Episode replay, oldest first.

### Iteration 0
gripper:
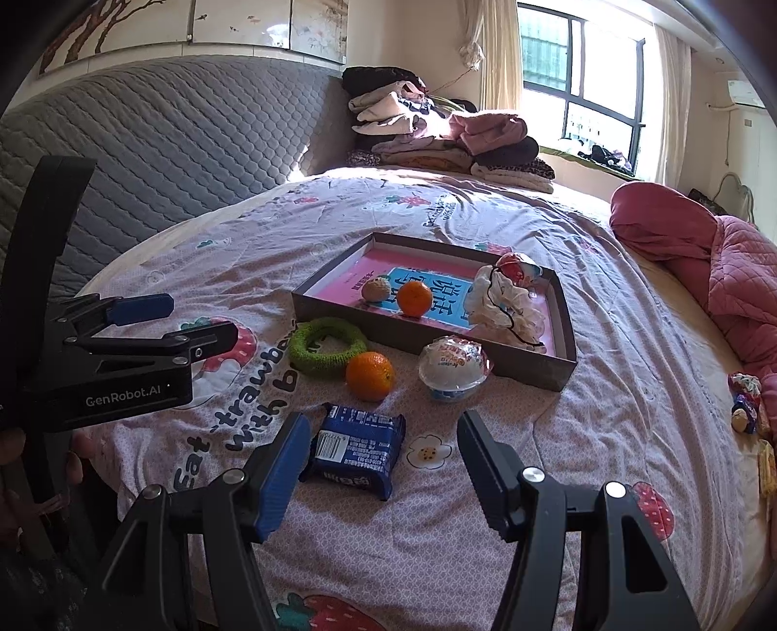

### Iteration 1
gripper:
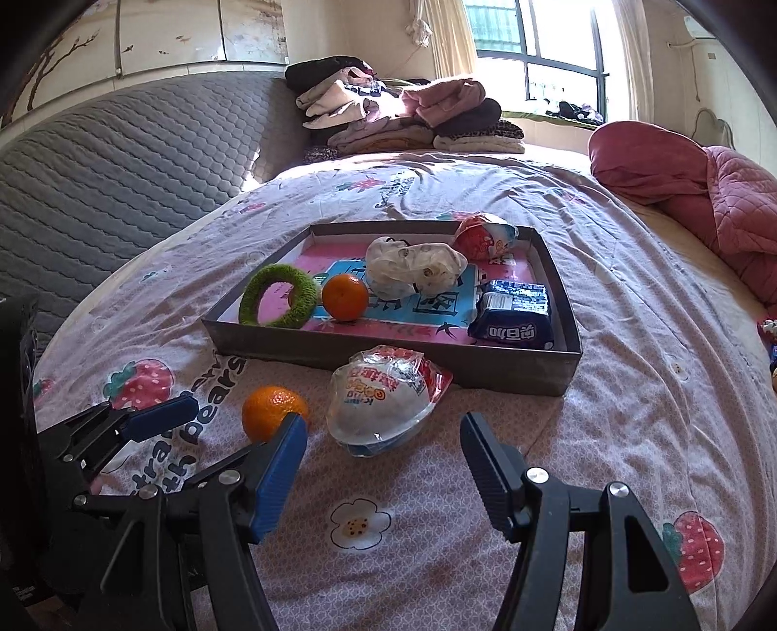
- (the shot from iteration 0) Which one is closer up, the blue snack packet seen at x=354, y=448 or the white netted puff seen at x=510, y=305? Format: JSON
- {"estimate": "blue snack packet"}
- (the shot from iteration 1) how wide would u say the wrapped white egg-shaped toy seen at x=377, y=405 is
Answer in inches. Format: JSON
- {"estimate_in": 1.9}
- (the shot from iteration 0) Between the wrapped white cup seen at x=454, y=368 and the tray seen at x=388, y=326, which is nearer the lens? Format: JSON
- {"estimate": "wrapped white cup"}
